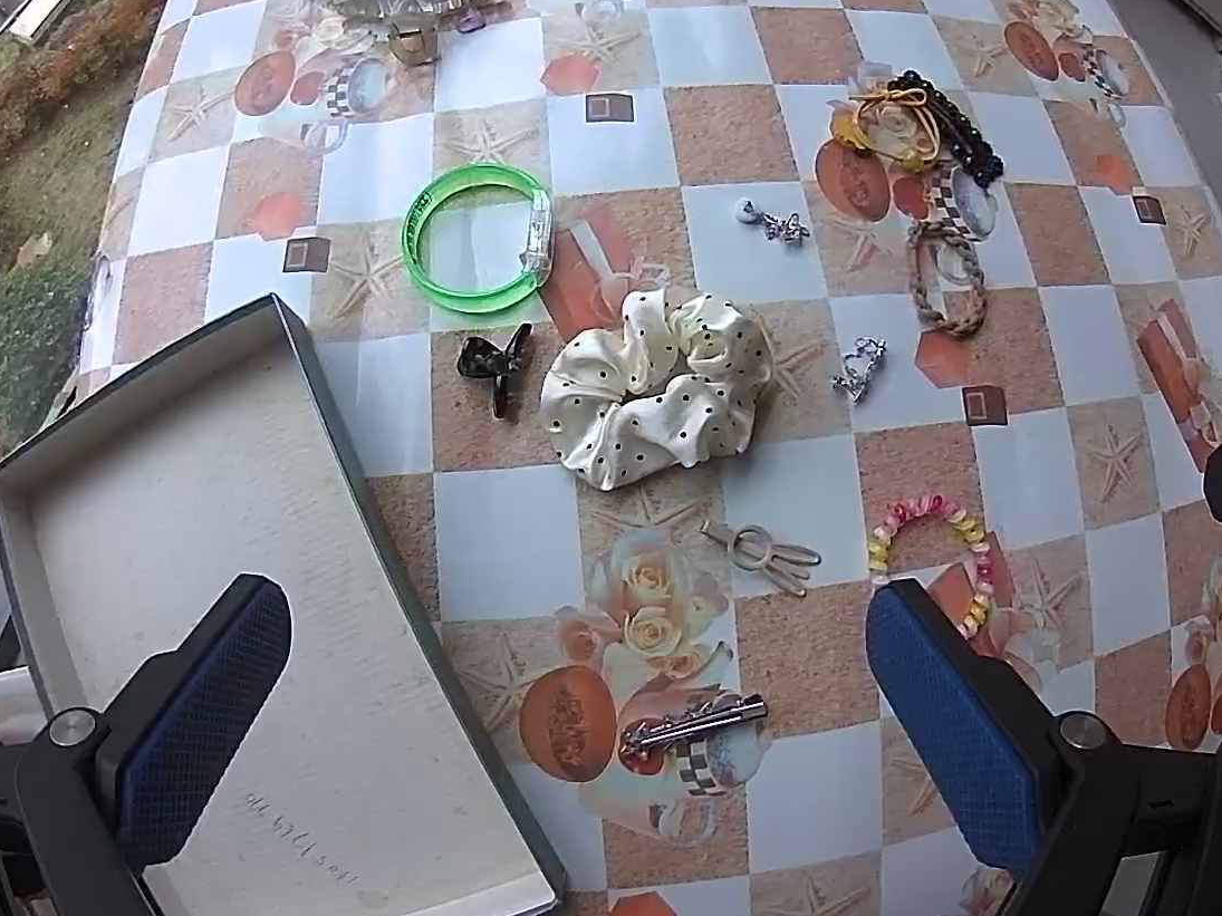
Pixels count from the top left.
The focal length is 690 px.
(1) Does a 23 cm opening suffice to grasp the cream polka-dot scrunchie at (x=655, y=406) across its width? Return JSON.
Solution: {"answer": true}
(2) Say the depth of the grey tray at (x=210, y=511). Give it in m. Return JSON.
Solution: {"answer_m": 0.294}
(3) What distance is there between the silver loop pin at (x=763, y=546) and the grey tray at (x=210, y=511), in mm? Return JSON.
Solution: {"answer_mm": 257}
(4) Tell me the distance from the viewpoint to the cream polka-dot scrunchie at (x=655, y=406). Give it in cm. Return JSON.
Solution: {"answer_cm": 27.3}
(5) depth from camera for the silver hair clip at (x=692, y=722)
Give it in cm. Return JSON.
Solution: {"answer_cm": 26.4}
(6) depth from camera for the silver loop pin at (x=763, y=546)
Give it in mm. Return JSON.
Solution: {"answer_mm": 285}
